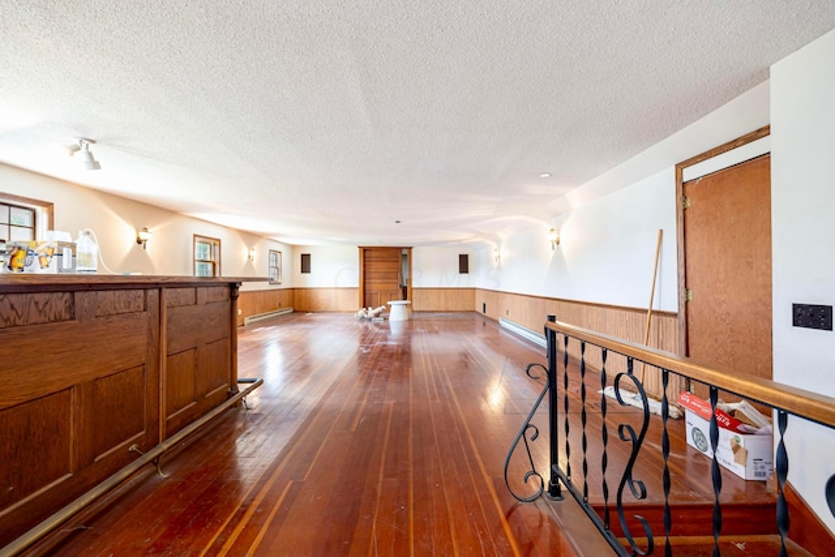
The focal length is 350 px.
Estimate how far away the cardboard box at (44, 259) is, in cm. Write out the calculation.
Edges: (5, 256), (75, 258)
Physical size ~ 35.9 cm
Size in pixels = sqrt((75 - 5)**2 + (258 - 256)**2) = 70 px
Depth = focal length * physical size / size in pixels = 350 * 35.9 / 70 = 179.5 cm
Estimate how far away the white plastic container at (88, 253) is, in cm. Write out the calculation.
Edges: (87, 229), (87, 272)
Physical size ~ 26.5 cm
Size in pixels = 272 - 229 = 43 px
Depth = focal length * physical size / size in pixels = 350 * 26.5 / 43 = 215.7 cm
